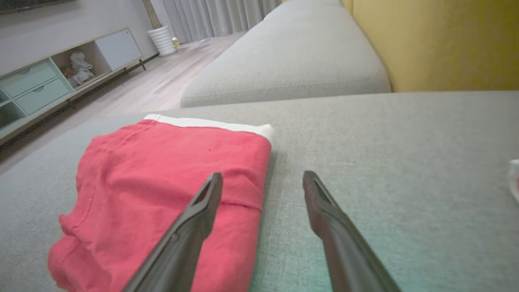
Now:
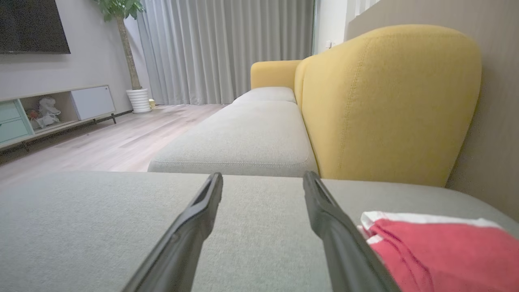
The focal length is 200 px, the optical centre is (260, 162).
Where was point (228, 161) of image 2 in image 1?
[270, 85]
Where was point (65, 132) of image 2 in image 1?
[103, 86]
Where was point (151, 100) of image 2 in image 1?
[174, 39]
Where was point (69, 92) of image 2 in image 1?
[93, 42]
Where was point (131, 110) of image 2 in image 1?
[157, 53]
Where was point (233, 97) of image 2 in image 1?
[262, 17]
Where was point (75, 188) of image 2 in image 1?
[103, 134]
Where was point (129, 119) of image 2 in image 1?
[158, 64]
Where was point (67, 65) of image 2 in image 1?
[84, 13]
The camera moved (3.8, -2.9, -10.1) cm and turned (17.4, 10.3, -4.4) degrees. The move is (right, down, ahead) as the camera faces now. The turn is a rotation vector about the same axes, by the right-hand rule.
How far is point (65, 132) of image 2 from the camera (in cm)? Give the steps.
Same point in image 1: (103, 86)
Lens distortion: too large to triangulate
Estimated depth ≈ 230.6 cm
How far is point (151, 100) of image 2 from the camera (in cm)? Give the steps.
Same point in image 1: (174, 39)
Lens distortion: small
Corrected for the turn = (174, 39) rotated by (-17.4, -10.3, 4.4) degrees = (150, 98)
Parallax in y = 98 − 100 = -2 px, too small to triangulate
Estimated depth ≈ 338.7 cm
